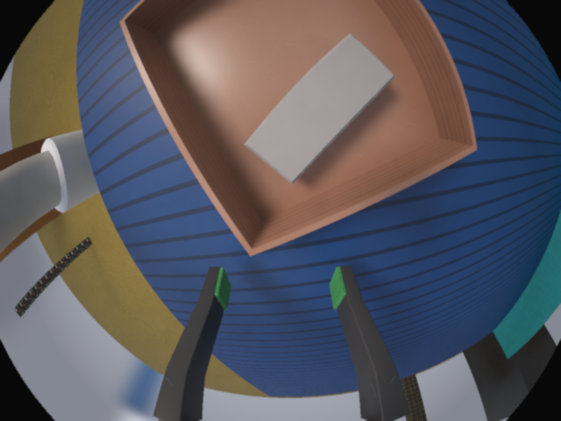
Depth-wise, along the approach, the tray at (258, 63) lies in front of the fingers by 5 centimetres.
The block sits 10 centimetres from the gripper's fingertips.
The surface at (287, 219) lies roughly 4 centimetres from the fingertips.
For alignment with the tray, the direction of travel is left.
The lateral move that lines the hand up with the surface at (410, 224) is 9 centimetres right.
